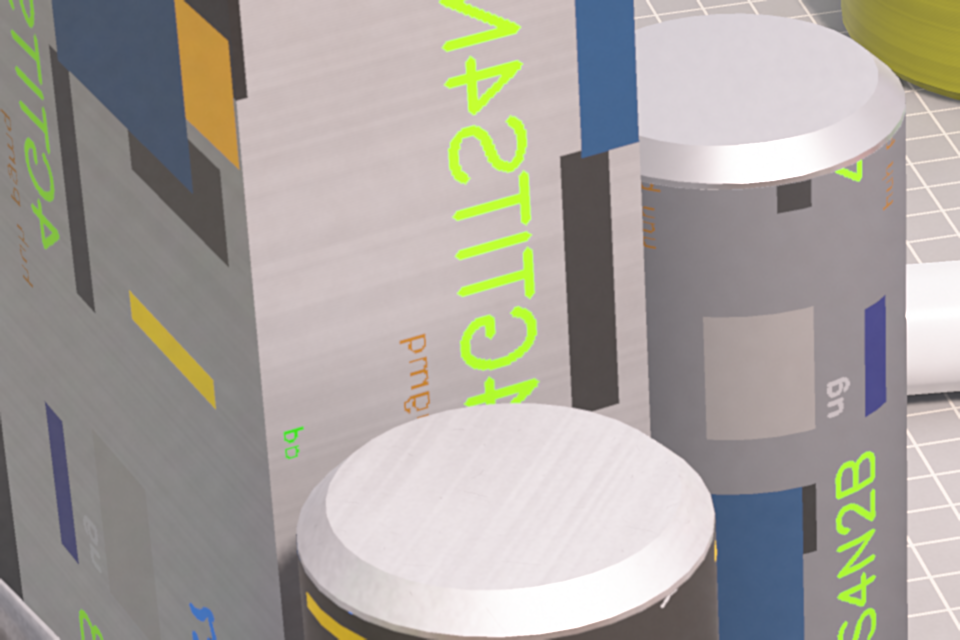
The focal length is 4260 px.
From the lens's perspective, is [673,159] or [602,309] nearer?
[602,309]

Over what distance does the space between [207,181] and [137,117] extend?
0.024m

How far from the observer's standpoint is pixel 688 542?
1.738 feet

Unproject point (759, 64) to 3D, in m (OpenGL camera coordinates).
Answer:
(0.042, 0.038, -0.641)

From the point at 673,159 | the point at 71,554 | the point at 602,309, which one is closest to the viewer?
the point at 602,309

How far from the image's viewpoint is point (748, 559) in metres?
0.648

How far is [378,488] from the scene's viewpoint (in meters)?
0.540

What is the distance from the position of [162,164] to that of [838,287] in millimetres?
113

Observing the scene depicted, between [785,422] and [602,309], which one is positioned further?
[785,422]

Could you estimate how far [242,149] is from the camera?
0.542 m

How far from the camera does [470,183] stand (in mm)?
560

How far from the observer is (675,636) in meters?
0.528

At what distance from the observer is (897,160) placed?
2.077ft

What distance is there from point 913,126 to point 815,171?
0.989 ft

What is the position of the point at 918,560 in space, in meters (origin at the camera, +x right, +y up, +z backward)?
(0.079, -0.043, -0.766)

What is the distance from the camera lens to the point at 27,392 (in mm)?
661

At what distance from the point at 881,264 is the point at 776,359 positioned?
2.2cm

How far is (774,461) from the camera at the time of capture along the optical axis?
25.20 inches

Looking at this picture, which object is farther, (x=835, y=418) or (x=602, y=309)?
(x=835, y=418)

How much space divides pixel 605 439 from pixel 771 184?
0.082 m

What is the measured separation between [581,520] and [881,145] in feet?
0.386

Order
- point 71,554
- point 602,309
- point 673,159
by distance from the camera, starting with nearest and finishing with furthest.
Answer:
point 602,309
point 673,159
point 71,554

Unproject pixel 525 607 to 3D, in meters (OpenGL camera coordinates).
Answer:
(0.006, -0.035, -0.518)
